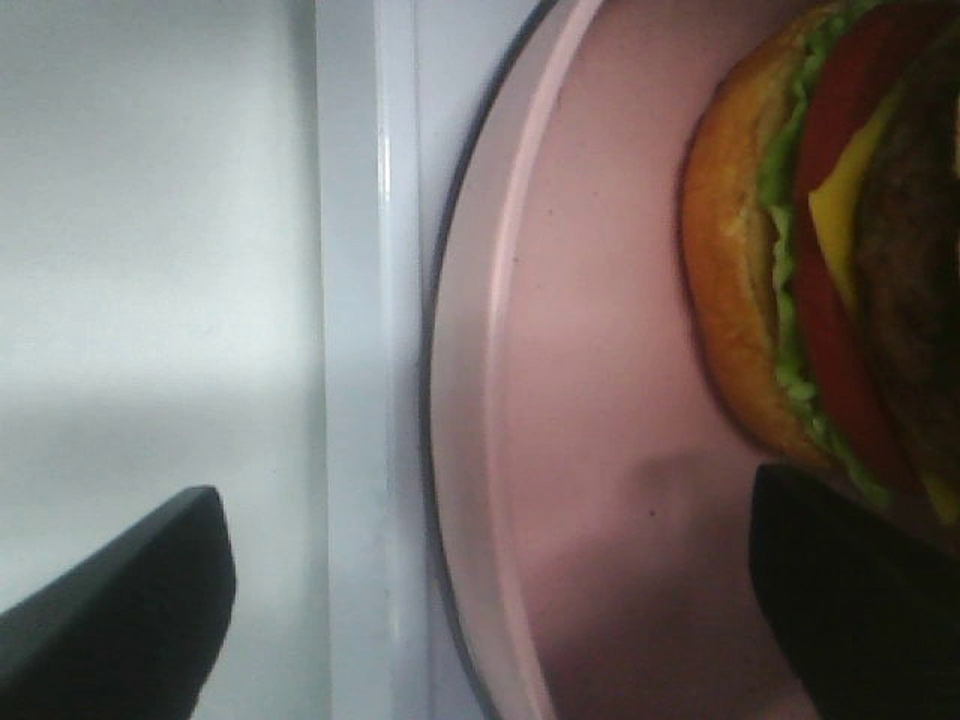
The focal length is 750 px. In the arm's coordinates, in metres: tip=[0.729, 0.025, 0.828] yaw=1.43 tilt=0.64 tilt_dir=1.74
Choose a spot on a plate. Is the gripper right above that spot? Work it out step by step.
Plate: at (594, 468)
Spot straight below the gripper: (422, 526)
Gap right in the picture ~ 0.040 m
Gap up in the picture ~ 0.004 m
Picture right, in the arm's axes = (cos(yaw), sin(yaw)) = (cos(1.43), sin(1.43)) = (0.140, 0.990)
Picture up, in the arm's axes = (-sin(yaw), cos(yaw)) = (-0.990, 0.140)
Move = gap right * picture right + gap up * picture up = 0.040 * (0.140, 0.990) + 0.004 * (-0.990, 0.140) = (0.002, 0.040) m
Goal = tip + move = (0.729, 0.025) + (0.002, 0.040) = (0.731, 0.065) m
Distance to move = sqrt(0.002**2 + 0.040**2) = 0.040 m
Lined up (within 0.02 m)? 0.040 >= 0.02, so no
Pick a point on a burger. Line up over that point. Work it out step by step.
Burger: at (821, 188)
Spot straight below the gripper: (422, 526)
Gap right in the picture ~ 0.064 m
Gap up in the picture ~ 0.061 m
Picture right, in the arm's axes = (cos(yaw), sin(yaw)) = (cos(1.43), sin(1.43)) = (0.140, 0.990)
Picture up, in the arm's axes = (-sin(yaw), cos(yaw)) = (-0.990, 0.140)
Move = gap right * picture right + gap up * picture up = 0.064 * (0.140, 0.990) + 0.061 * (-0.990, 0.140) = (-0.051, 0.072) m
Goal = tip + move = (0.729, 0.025) + (-0.051, 0.072) = (0.678, 0.097) m
Distance to move = sqrt((-0.051)**2 + 0.072**2) = 0.088 m
Lined up to begin with (within 0.02 m)? 0.088 >= 0.02, so no
